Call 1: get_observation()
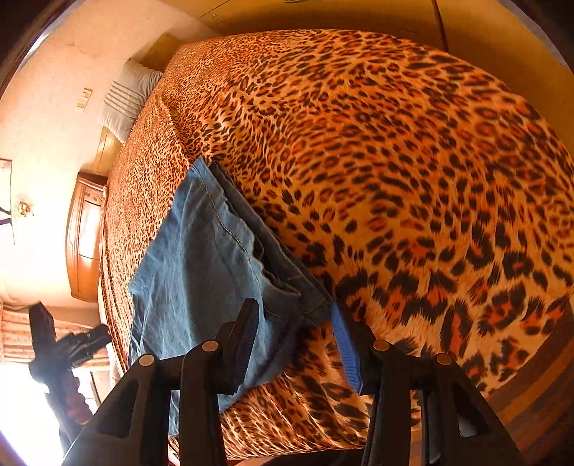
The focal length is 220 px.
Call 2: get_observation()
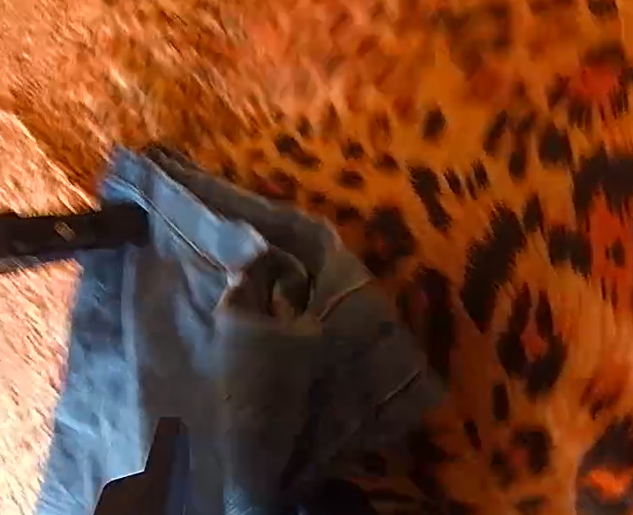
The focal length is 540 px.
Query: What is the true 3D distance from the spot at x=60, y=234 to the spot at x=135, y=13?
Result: 176 mm
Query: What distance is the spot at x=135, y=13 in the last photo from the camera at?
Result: 282 mm
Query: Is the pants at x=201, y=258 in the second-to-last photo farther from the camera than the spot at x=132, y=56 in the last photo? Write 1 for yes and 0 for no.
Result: 0
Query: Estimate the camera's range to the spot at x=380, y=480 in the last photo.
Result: 133 mm
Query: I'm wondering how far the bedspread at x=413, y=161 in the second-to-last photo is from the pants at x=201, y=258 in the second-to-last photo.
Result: 187 mm
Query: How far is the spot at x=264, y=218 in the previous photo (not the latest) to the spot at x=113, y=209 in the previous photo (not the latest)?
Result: 887 mm
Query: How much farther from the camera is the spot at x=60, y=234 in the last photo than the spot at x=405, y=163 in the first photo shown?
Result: 56 mm
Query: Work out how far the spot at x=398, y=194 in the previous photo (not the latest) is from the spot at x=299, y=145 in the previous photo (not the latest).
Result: 85 mm
